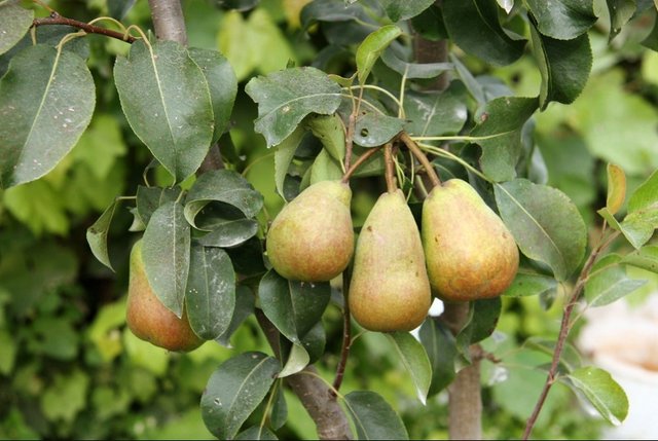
will need to grip the brown branch seen at (564, 332), how wide is it
Tell me briefly. Answer: I'd estimate 0.7 cm.
how wide the green leaf seen at (167, 104) is? Tell me briefly. Answer: Probably around 5.6 cm.
width of the pear seen at (390, 269)? Tell me briefly. Answer: Probably around 4.6 cm.
Which of the cluster of pears seen at (395, 251) and the green leaf seen at (167, 104) is the physically bigger object? Tell me briefly. Answer: The cluster of pears, at its longest.
How far does the brown branch seen at (564, 332) extend at its longest? Tell me briefly. Answer: My estimate is 17.6 cm.
